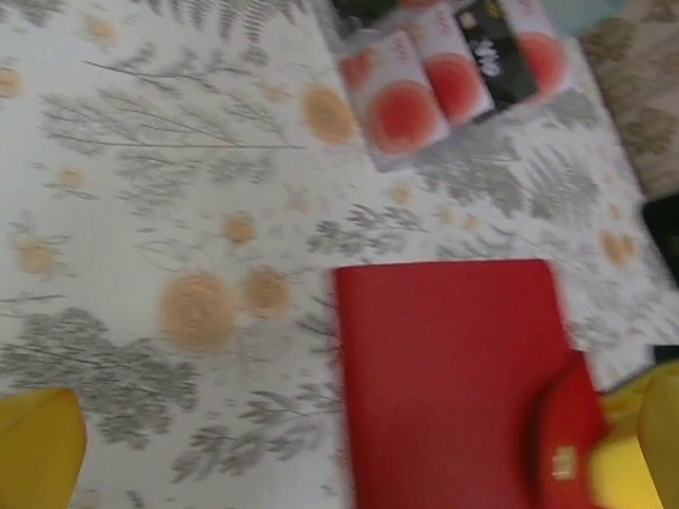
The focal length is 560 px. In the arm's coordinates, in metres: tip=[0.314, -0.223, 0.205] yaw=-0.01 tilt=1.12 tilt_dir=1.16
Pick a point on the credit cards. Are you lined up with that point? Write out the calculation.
Credit cards: at (438, 19)
Spot straight below the gripper: (71, 480)
Offset right in the picture ≈ 0.166 m
Offset up in the picture ≈ 0.303 m
Picture right, in the arm's axes = (cos(yaw), sin(yaw)) = (cos(-0.01), sin(-0.01)) = (1.000, -0.010)
Picture up, in the arm's axes = (-sin(yaw), cos(yaw)) = (0.010, 1.000)
Move = offset right · picture right + offset up · picture up = 0.166 · (1.000, -0.010) + 0.303 · (0.010, 1.000) = (0.169, 0.301) m
Target = tip + move = (0.314, -0.223) + (0.169, 0.301) = (0.483, 0.078) m
Distance to move = √(0.169² + 0.301²) = 0.345 m
Lined up (within 0.02 m)? 0.345 ≥ 0.02, so no
